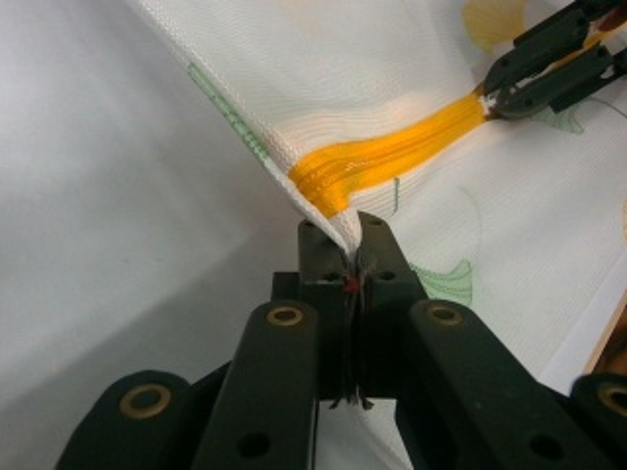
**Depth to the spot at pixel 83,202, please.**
Approx. 11.1 centimetres

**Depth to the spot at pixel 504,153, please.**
Approx. 20.1 centimetres

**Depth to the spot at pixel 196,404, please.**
Approx. 6.1 centimetres

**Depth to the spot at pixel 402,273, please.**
Approx. 8.3 centimetres

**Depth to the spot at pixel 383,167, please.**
Approx. 16.1 centimetres

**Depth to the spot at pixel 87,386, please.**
Approx. 9.7 centimetres

